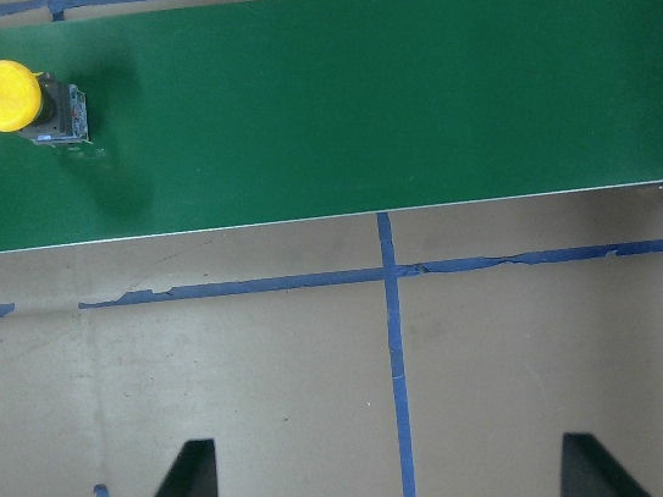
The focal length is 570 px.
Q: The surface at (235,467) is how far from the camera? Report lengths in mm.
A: 462 millimetres.
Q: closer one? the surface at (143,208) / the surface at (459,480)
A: The surface at (143,208).
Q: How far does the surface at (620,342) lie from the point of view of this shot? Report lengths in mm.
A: 453 millimetres.
